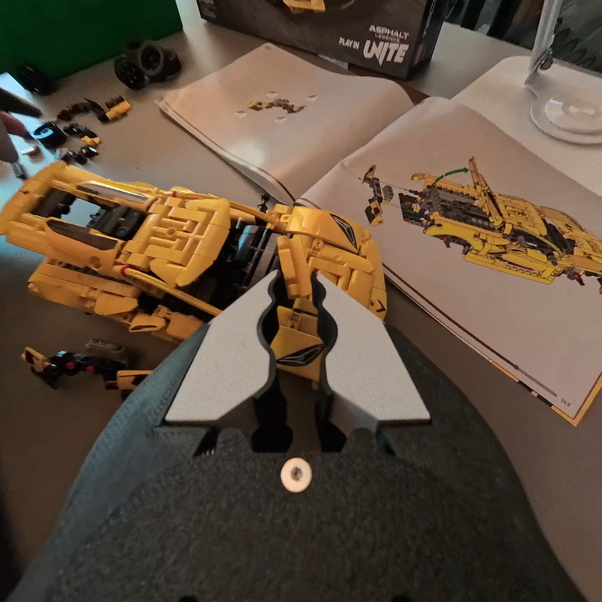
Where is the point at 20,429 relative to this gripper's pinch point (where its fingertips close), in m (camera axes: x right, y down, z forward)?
(-0.207, 0.110, 0.034)

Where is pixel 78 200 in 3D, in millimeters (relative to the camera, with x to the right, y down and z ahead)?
(-248, -112, 282)

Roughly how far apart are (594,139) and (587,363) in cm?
22.6

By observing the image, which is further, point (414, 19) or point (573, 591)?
point (414, 19)

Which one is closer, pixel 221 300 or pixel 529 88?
pixel 221 300

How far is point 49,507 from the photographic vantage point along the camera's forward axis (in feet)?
0.54

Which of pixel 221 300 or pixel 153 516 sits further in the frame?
pixel 221 300

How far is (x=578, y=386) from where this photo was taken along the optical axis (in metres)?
0.17

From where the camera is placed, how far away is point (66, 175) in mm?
183

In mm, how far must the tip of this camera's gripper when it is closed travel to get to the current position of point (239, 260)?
53

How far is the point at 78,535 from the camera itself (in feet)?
0.15

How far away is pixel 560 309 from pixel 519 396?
0.254ft

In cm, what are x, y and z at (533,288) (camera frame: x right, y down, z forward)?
(18.1, -1.0, 19.7)

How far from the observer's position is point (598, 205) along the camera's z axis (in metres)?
0.22

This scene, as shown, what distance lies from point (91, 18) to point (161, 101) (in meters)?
0.19

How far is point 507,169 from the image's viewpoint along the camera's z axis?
0.23 m

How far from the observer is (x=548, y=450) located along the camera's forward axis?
155 millimetres

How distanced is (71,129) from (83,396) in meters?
0.35

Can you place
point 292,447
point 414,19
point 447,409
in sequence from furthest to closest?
point 414,19 → point 292,447 → point 447,409

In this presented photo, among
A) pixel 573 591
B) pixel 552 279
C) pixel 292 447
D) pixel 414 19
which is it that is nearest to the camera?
pixel 573 591

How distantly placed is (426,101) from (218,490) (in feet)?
1.17

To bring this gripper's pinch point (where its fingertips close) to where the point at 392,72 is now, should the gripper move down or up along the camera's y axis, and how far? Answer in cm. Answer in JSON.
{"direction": "up", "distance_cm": 26.9}

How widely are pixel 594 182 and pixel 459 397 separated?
306 millimetres

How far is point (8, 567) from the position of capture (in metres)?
0.15

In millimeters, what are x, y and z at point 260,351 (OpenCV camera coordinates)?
(-13, 16, 83)

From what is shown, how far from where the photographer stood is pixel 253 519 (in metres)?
0.04

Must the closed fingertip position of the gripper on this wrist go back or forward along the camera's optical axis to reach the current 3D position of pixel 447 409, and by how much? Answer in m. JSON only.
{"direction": "back", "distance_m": 0.087}
